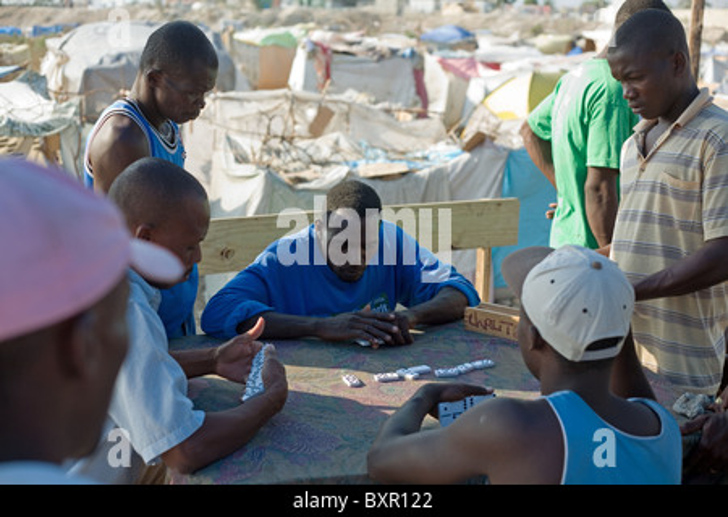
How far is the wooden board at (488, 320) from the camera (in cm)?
309.4
